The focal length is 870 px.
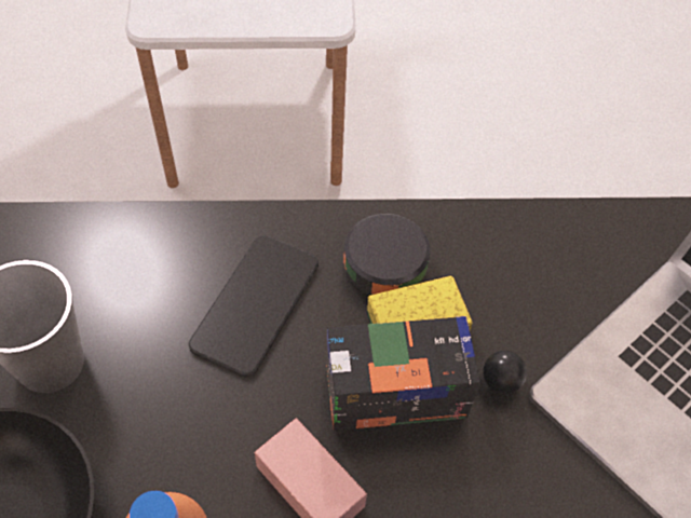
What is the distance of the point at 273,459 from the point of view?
732 millimetres

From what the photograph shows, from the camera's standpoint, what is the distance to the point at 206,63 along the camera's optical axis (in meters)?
2.237

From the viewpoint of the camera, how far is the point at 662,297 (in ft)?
2.821

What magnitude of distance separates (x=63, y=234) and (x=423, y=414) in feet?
1.357

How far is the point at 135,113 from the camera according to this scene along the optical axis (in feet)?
7.004

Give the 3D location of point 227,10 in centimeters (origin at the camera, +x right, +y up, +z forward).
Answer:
(-22.8, 48.0, 167.6)

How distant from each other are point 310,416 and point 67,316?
232mm

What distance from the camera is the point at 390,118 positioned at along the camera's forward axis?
7.058 ft

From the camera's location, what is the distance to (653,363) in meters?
0.819

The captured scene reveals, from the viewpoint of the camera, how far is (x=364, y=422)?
778 mm

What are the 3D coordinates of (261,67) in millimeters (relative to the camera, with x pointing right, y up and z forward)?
(-215, 493, 2234)

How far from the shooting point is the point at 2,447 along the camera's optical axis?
0.751m

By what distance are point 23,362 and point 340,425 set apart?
0.910ft

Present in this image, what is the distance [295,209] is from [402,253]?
136 mm
